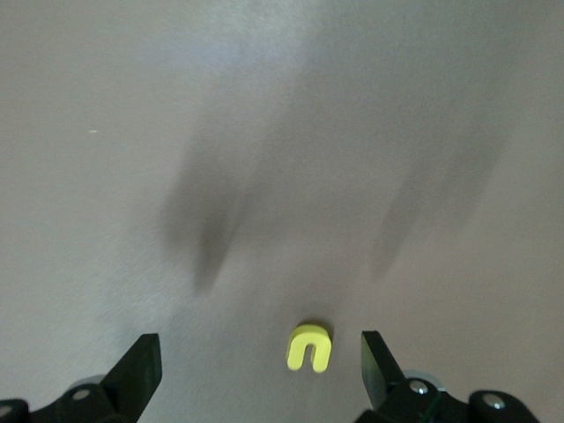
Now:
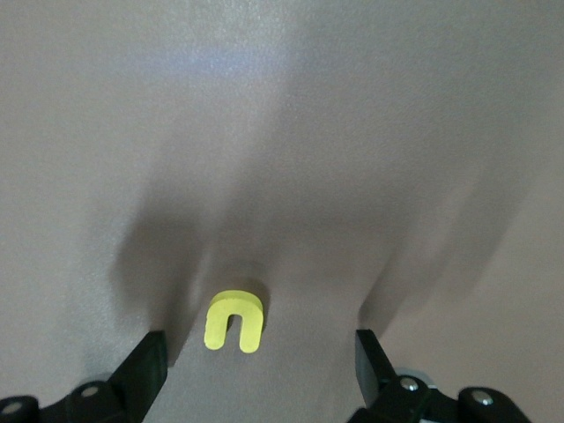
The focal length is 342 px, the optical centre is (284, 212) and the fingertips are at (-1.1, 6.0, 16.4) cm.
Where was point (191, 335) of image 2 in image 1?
[275, 358]
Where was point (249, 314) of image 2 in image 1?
[320, 343]
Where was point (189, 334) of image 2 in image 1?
[274, 358]
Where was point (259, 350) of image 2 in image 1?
[327, 369]
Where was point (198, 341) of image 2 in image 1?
[280, 363]
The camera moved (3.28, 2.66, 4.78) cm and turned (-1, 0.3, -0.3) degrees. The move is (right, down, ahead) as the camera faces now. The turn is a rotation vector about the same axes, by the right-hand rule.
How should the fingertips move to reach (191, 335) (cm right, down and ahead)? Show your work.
In image 1: (275, 358)
Lens distortion: small
With the camera's turn undone = (275, 358) rotated by (1, -0.3, 0.3) degrees = (273, 351)
Shift in x = 273 - 191 = 82 px
Pixels from centre = 273 - 284 = -11 px
Depth = (focal length * move right - pixels from centre * move ahead) / shift = (342 * 3.28 - (-11) * 4.78) / 82 = (1121.76 - (-52.58)) / 82 = 1174.34 / 82 = 14.3 cm
Right of the camera = (x - centre x) * depth / focal length = (191 - 284) * 14.3 / 342 = -3.9 cm
Down from the camera = (y - centre y) * depth / focal length = (335 - 212) * 14.3 / 342 = 5.1 cm
Offset = (right, down, depth) - fingertips = (-3.9, 5.1, 14.3) - (-1.1, 6.0, 16.4) = (-2.8, -0.9, -2.1) cm
If I closed now, would that point be between the fingertips? maybe
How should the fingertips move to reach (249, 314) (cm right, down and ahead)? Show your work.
In image 1: (320, 343)
Lens distortion: small
With the camera's turn undone = (320, 343) rotated by (1, -0.3, 0.3) degrees = (317, 336)
Shift in x = 317 - 249 = 68 px
Pixels from centre = 317 - 284 = 33 px
Depth = (focal length * move right - pixels from centre * move ahead) / shift = (342 * 3.28 - 33 * 4.78) / 68 = (1121.76 - 157.74) / 68 = 964.02 / 68 = 14.2 cm
Right of the camera = (x - centre x) * depth / focal length = (249 - 284) * 14.2 / 342 = -1.5 cm
Down from the camera = (y - centre y) * depth / focal length = (314 - 212) * 14.2 / 342 = 4.2 cm
Offset = (right, down, depth) - fingertips = (-1.5, 4.2, 14.2) - (-1.1, 6.0, 16.4) = (-0.4, -1.8, -2.2) cm
If I closed now, would that point be between the fingertips? no
